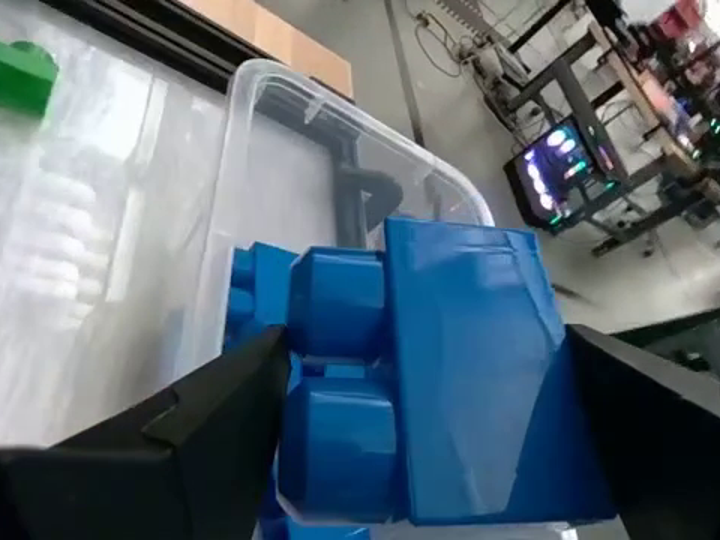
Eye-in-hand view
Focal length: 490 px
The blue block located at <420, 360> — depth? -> 0.09 m
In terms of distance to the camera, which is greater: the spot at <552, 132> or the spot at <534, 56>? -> the spot at <534, 56>
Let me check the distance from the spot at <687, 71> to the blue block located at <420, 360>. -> 3.80 m
